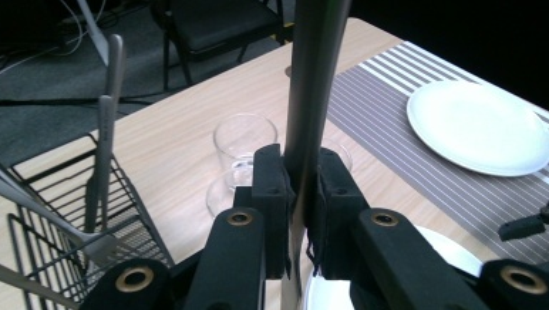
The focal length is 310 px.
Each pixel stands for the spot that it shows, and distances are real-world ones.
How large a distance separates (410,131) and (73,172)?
49.7 cm

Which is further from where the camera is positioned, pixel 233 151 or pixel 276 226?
pixel 233 151

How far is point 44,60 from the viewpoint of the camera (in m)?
1.664

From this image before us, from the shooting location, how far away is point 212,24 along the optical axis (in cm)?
110.1

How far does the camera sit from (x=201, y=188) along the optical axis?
1.330ft

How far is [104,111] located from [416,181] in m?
0.381

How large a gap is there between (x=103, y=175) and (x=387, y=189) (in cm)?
33.5

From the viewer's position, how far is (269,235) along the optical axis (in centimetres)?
8.0

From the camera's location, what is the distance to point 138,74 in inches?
62.59

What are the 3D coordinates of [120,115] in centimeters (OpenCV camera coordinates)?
(-70.9, -18.0, 139.3)

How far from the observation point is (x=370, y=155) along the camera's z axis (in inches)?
17.63

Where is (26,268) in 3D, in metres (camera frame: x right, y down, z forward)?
(-0.277, 0.126, 0.333)

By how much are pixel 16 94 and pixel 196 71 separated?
2.910ft

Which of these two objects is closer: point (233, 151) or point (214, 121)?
point (233, 151)

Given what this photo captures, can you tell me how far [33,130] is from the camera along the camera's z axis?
132.8 cm

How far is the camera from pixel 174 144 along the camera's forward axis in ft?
1.493

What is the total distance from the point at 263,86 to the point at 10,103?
1.521 meters

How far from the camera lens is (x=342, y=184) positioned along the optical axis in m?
0.084

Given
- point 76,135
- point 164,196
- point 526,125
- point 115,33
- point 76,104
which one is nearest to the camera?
point 164,196

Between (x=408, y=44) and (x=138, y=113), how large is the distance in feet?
1.789

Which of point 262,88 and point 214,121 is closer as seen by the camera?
point 214,121

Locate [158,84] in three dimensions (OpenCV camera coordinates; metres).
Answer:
(-0.586, -0.356, 1.540)

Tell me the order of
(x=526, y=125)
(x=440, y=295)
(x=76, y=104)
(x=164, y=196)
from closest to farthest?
(x=440, y=295) → (x=164, y=196) → (x=526, y=125) → (x=76, y=104)
